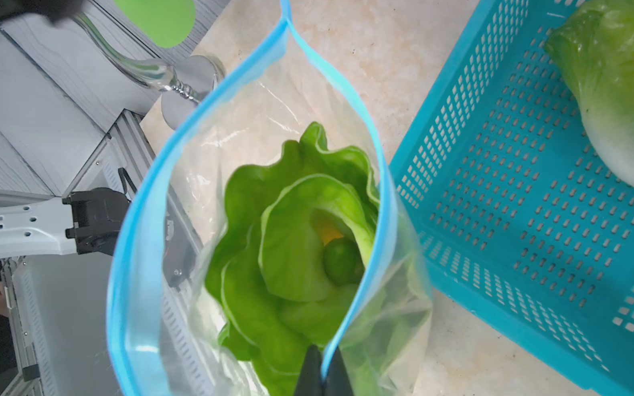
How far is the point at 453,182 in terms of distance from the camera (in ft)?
1.042

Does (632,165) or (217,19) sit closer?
(632,165)

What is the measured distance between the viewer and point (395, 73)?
377mm

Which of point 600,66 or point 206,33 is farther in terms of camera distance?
point 206,33

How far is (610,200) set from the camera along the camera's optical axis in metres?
0.252

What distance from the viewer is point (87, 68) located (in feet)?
1.702

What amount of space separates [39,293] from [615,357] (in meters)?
1.035

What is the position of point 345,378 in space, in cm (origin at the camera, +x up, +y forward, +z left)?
(-4.7, 7.6, -0.8)

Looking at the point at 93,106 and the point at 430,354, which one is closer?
the point at 430,354

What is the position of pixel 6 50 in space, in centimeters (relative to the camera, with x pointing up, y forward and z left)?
(22.4, 44.8, 50.0)

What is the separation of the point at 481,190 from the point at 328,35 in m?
0.321

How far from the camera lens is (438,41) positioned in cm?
35.5

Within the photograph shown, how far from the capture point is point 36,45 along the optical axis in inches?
18.13

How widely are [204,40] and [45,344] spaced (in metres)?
0.735

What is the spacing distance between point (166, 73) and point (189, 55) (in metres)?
0.087

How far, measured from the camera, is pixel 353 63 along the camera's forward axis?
0.406 metres

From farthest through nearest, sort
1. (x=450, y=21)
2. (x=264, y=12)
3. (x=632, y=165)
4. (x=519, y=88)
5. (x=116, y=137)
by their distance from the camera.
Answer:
(x=116, y=137), (x=264, y=12), (x=450, y=21), (x=519, y=88), (x=632, y=165)

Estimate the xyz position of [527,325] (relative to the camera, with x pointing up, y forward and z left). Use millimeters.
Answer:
(-91, 201, -161)

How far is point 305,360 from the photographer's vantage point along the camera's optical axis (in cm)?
8.4

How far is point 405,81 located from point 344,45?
11.8 centimetres

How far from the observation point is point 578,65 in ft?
0.758

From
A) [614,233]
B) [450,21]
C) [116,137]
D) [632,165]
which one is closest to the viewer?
[632,165]

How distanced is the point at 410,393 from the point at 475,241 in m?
0.176
